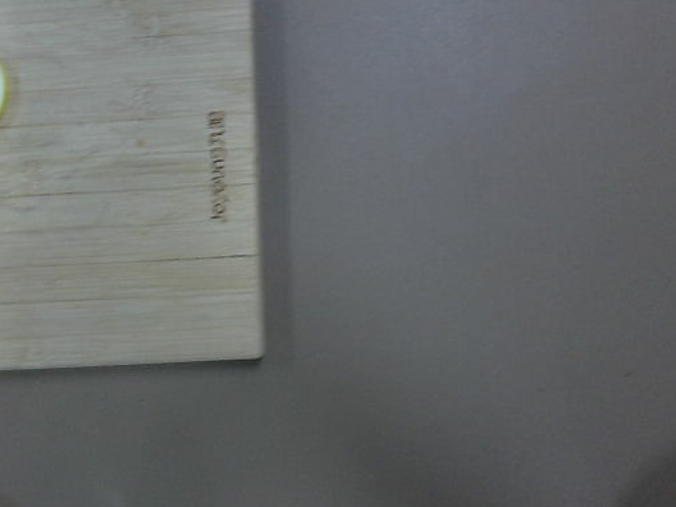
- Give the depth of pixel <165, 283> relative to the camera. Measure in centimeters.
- 38 centimeters.
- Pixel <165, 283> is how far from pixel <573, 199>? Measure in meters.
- 0.26 meters.
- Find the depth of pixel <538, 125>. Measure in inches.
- 16 inches.
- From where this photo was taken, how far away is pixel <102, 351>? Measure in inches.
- 15 inches.
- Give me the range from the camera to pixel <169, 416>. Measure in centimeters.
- 39 centimeters.
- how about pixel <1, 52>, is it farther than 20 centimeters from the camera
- Yes.
